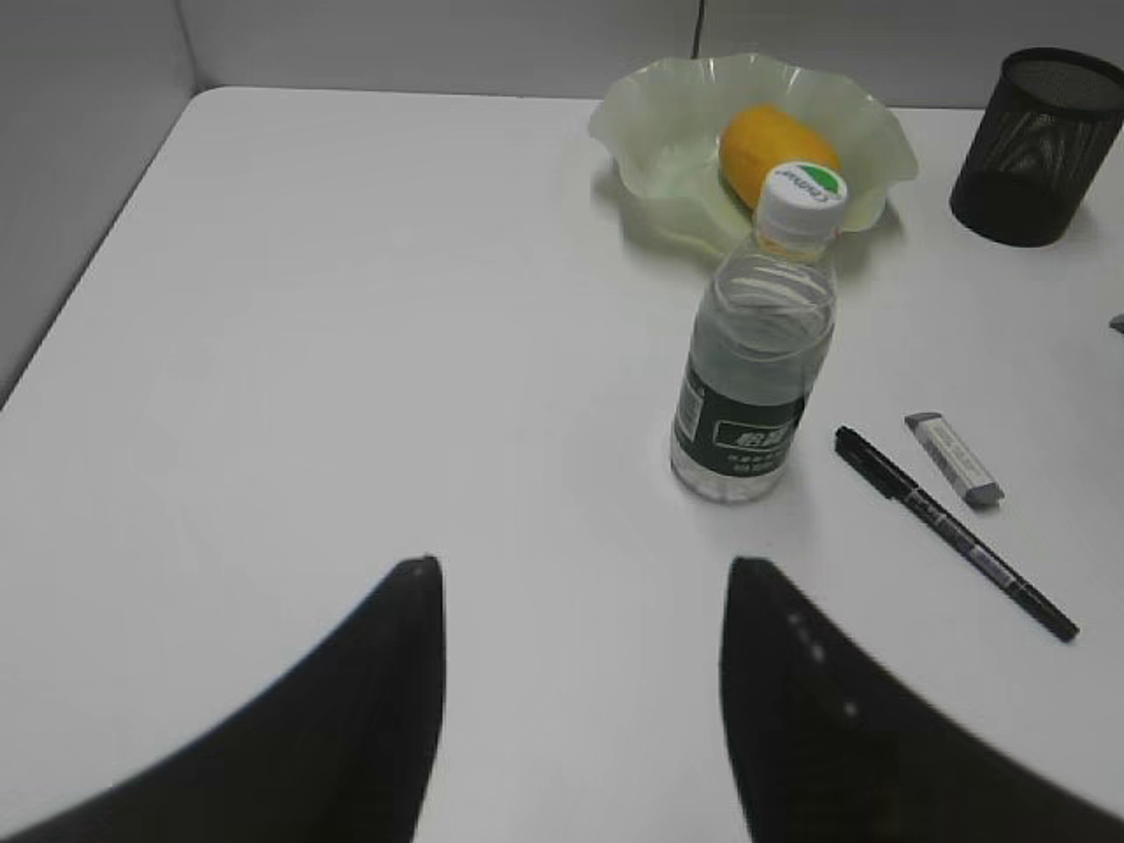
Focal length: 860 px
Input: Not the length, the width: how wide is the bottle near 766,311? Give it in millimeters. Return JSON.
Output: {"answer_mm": 54}
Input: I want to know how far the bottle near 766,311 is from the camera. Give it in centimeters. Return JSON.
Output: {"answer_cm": 33.6}
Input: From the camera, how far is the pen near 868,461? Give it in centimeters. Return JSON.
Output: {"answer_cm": 42.9}
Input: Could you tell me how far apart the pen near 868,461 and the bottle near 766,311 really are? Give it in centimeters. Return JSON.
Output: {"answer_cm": 13.5}
